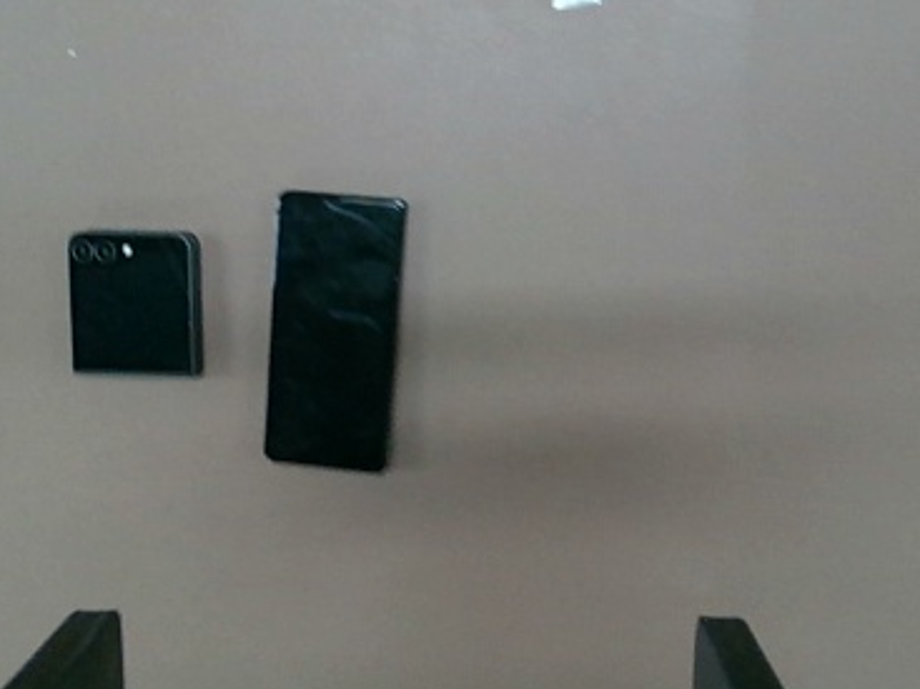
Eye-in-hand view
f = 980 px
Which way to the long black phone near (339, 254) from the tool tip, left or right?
Left.
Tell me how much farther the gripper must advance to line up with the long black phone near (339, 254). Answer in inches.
15 in.
